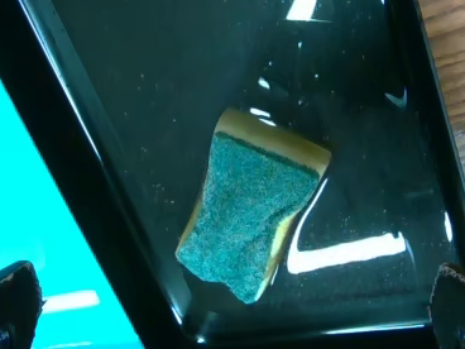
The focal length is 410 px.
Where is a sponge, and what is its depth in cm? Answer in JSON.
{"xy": [250, 213], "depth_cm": 20.2}
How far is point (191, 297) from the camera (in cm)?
26.5
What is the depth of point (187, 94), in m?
0.217
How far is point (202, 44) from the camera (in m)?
0.206
